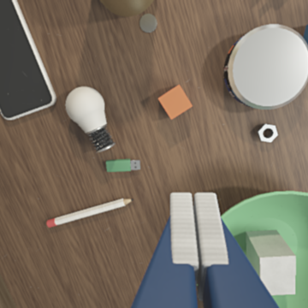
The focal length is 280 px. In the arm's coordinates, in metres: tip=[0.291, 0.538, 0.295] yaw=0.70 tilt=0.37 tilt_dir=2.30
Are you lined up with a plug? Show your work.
Plug: at (122, 165)
Where the gripper would land: (177, 127)
Error right in the image ≈ -0.067 m
Error up in the image ≈ -0.045 m
Image right, in the arm's axes = (cos(yaw), sin(yaw)) = (cos(0.70), sin(0.70)) = (0.765, 0.644)
Image up, in the arm's axes = (-sin(yaw), cos(yaw)) = (-0.644, 0.765)
Move = error right · image right + error up · image up = -0.067 · (0.765, 0.644) + (-0.045) · (-0.644, 0.765) = (-0.022, -0.078) m
New position = tip + move = (0.291, 0.538) + (-0.022, -0.078) = (0.269, 0.460) m
Distance to move = √((-0.022)² + (-0.078)²) = 0.081 m
Lined up (within 0.02 m)? 0.081 ≥ 0.02, so no
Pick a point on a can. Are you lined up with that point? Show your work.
Can: at (268, 67)
Where the gripper would land: (177, 127)
Error right in the image ≈ 0.090 m
Error up in the image ≈ 0.068 m
Image right, in the arm's axes = (cos(yaw), sin(yaw)) = (cos(0.70), sin(0.70)) = (0.765, 0.644)
Image up, in the arm's axes = (-sin(yaw), cos(yaw)) = (-0.644, 0.765)
Move = error right · image right + error up · image up = 0.090 · (0.765, 0.644) + 0.068 · (-0.644, 0.765) = (0.025, 0.110) m
New position = tip + move = (0.291, 0.538) + (0.025, 0.110) = (0.316, 0.648) m
Distance to move = √(0.025² + 0.110²) = 0.113 m
Lined up (within 0.02 m)? 0.113 ≥ 0.02, so no
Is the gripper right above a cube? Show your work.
Cube: at (174, 102)
Where the gripper would land: (177, 127)
Error right in the image ≈ -0.004 m
Error up in the image ≈ 0.032 m
Image right, in the arm's axes = (cos(yaw), sin(yaw)) = (cos(0.70), sin(0.70)) = (0.765, 0.644)
Image up, in the arm's axes = (-sin(yaw), cos(yaw)) = (-0.644, 0.765)
Move = error right · image right + error up · image up = -0.004 · (0.765, 0.644) + 0.032 · (-0.644, 0.765) = (-0.024, 0.022) m
New position = tip + move = (0.291, 0.538) + (-0.024, 0.022) = (0.267, 0.560) m
Distance to move = √((-0.024)² + 0.022²) = 0.033 m
Lined up (within 0.02 m)? 0.033 ≥ 0.02, so no
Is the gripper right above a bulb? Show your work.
Bulb: at (90, 115)
Where the gripper would land: (177, 127)
Error right in the image ≈ -0.096 m
Error up in the image ≈ 0.018 m
Image right, in the arm's axes = (cos(yaw), sin(yaw)) = (cos(0.70), sin(0.70)) = (0.765, 0.644)
Image up, in the arm's axes = (-sin(yaw), cos(yaw)) = (-0.644, 0.765)
Move = error right · image right + error up · image up = -0.096 · (0.765, 0.644) + 0.018 · (-0.644, 0.765) = (-0.085, -0.048) m
New position = tip + move = (0.291, 0.538) + (-0.085, -0.048) = (0.206, 0.490) m
Distance to move = √((-0.085)² + (-0.048)²) = 0.098 m
Lined up (within 0.02 m)? 0.098 ≥ 0.02, so no
